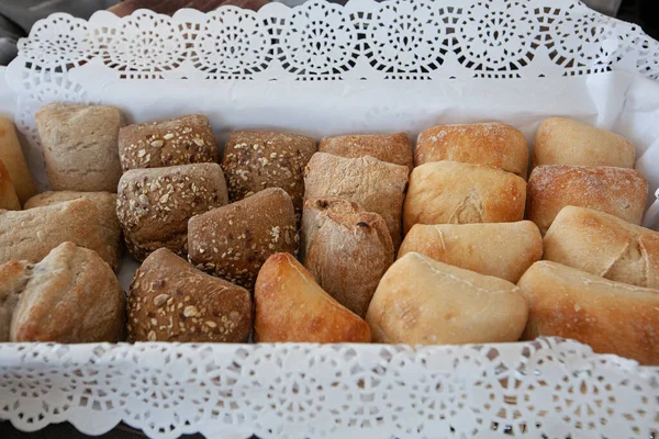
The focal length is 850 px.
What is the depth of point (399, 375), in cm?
42.7
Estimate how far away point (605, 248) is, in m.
0.505
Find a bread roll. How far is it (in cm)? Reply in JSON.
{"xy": [444, 305], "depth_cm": 46.0}
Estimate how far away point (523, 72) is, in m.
0.635
